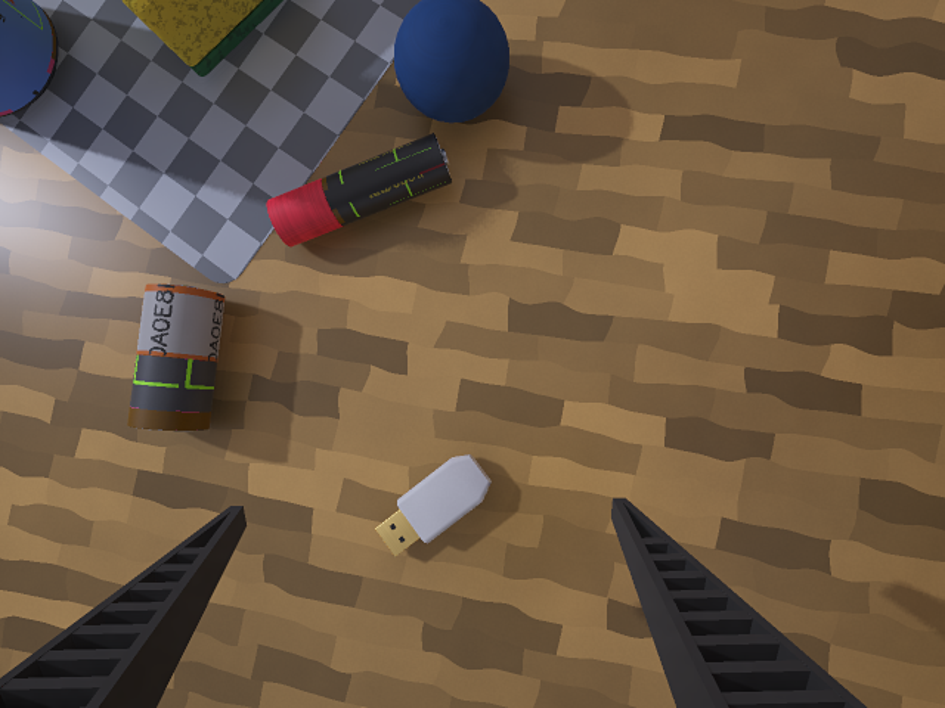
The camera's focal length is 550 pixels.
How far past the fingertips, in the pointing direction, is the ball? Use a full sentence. To be level with the ball, the gripper must still advance 8.5 centimetres.
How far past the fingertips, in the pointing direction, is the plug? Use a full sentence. To be level with the plug, the gripper must still advance 4.9 centimetres.
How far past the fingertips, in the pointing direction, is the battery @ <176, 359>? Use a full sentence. To be level with the battery @ <176, 359>, the gripper must still advance 6.8 centimetres.
